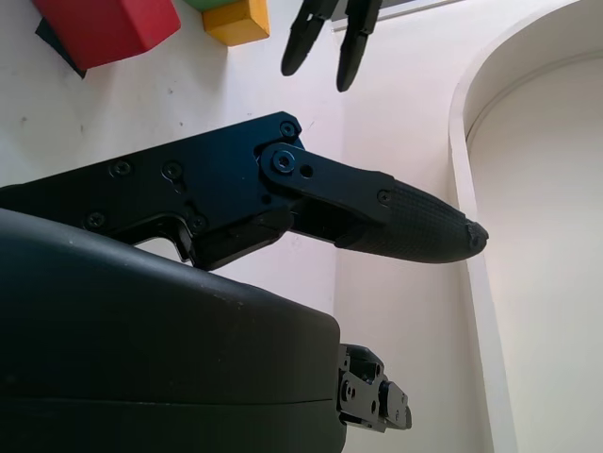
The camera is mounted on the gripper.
From where the picture was taken, the surface at [495, 184] is about 84.3cm away.
The surface at [316, 68] sits 63.4cm from the camera.
The picture puts the surface at [105, 133] at a depth of 21.2cm.
The scene depth at the surface at [355, 98] is 100.0cm.
The range from the camera to the surface at [388, 81] is 101.0cm.
The straight-line distance between the surface at [316, 68] and the surface at [388, 81] is 44.6cm.
The distance separating the surface at [105, 133] and the surface at [355, 98] is roughly 87.5cm.
The surface at [500, 176] lies at roughly 85.0cm from the camera.
